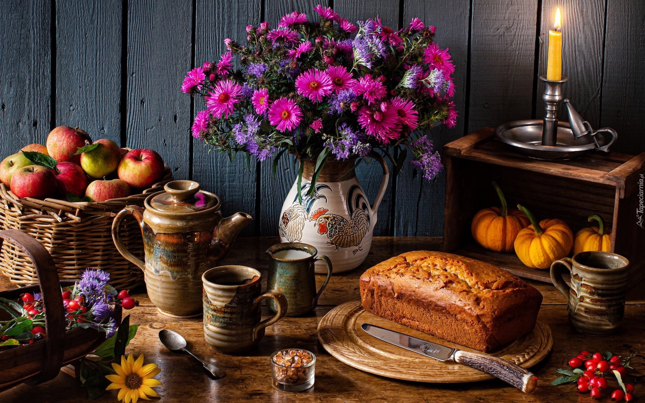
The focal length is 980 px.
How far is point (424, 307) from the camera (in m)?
1.271
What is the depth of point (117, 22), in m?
1.527
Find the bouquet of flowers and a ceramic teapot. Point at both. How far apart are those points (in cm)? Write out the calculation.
Bouquet of flowers: at (326, 91), depth: about 130.8 cm
Ceramic teapot: at (179, 243), depth: about 126.9 cm
Difference in the image plane: about 27.6 cm
Depth difference = 130.8 - 126.9 = 3.9 cm
Straight-line distance = sqrt(difference in the image plane^2 + depth difference^2) = sqrt(27.6^2 + 3.9^2) = 27.9 cm
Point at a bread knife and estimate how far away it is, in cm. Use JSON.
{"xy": [459, 356], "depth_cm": 119.0}
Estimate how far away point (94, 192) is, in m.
1.361
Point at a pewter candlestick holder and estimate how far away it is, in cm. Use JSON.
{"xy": [555, 131], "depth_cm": 144.9}
